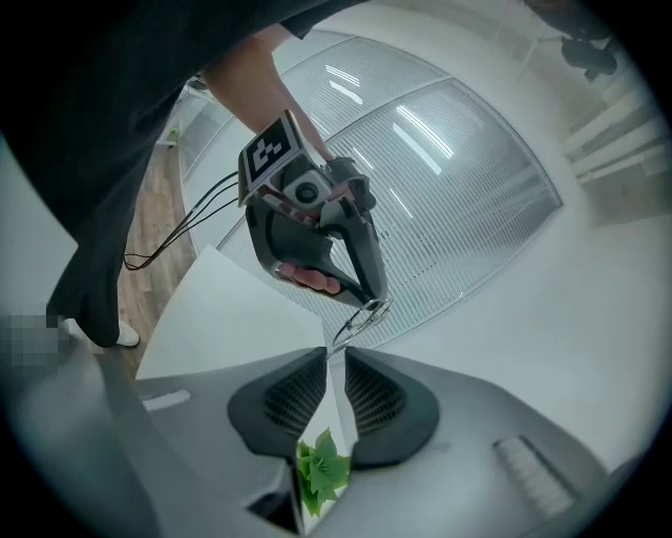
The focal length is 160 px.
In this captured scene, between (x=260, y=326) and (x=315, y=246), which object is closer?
(x=315, y=246)

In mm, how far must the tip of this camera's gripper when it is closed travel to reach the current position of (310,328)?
577

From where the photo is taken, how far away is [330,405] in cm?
44.3

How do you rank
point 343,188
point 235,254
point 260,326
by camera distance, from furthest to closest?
point 235,254, point 260,326, point 343,188

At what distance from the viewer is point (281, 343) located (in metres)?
0.487

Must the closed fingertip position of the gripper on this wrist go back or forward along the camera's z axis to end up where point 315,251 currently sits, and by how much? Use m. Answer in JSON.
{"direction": "forward", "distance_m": 0.039}

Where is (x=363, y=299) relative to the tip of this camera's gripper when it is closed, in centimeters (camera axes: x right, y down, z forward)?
(3.1, -2.4, 3.0)

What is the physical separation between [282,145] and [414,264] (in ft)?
2.143

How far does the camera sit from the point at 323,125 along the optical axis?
698mm

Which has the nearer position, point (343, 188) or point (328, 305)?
point (343, 188)

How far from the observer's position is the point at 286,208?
0.125 meters

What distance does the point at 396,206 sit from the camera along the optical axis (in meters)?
0.630

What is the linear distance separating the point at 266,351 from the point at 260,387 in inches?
18.16

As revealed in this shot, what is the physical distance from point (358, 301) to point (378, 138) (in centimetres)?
82.8

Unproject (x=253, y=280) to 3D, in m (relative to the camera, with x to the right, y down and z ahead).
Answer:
(-0.315, 0.050, 0.561)

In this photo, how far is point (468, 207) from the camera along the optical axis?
1.789 feet

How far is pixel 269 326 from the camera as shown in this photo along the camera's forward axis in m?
0.491

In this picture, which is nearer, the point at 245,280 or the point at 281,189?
the point at 281,189

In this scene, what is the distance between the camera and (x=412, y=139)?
1.920 ft

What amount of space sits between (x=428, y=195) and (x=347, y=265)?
0.467 meters

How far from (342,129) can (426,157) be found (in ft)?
1.454

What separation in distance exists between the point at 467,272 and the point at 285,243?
0.746 metres

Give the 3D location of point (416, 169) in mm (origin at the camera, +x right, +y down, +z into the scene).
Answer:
(351, -429, 594)

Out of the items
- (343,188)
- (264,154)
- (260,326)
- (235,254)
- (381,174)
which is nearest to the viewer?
(264,154)

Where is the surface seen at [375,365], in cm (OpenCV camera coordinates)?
(2.0, 5.1, 7.4)

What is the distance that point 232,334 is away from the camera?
38.2 cm

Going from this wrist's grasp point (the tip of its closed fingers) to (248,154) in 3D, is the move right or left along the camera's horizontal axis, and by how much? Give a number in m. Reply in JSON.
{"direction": "left", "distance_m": 0.059}
